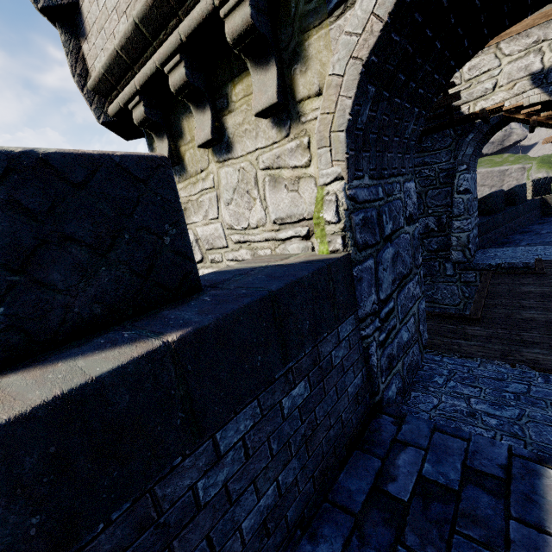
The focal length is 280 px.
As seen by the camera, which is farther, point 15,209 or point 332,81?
point 332,81

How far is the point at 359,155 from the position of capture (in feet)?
8.30

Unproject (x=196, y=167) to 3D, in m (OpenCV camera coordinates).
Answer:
(-1.09, -1.47, 3.76)

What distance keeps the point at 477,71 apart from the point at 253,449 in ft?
34.3

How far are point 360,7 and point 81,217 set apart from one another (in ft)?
7.78

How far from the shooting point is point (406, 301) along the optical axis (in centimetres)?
365

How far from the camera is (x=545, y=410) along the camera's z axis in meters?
3.02

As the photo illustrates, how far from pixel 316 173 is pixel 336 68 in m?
0.81

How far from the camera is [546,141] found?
3569cm

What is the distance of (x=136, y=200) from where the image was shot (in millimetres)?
1719

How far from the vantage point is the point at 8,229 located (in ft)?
4.22

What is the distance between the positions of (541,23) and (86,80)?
993 centimetres

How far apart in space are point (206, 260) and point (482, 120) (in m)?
7.81

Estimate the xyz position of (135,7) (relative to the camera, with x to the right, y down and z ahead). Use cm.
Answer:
(-148, -284, 291)

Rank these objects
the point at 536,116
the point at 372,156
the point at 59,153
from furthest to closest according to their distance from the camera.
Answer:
1. the point at 536,116
2. the point at 372,156
3. the point at 59,153

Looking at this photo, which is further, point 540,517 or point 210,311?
point 540,517

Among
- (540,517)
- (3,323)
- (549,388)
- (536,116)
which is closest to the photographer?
(3,323)

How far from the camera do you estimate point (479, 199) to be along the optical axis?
37.9 ft

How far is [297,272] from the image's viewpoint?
2049 mm

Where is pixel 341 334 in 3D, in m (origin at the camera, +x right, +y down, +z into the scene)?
(0.57, 0.51, 2.40)

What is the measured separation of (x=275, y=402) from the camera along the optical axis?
68.7 inches

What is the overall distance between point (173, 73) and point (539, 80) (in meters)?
8.96

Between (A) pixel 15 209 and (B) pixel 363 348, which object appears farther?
(B) pixel 363 348
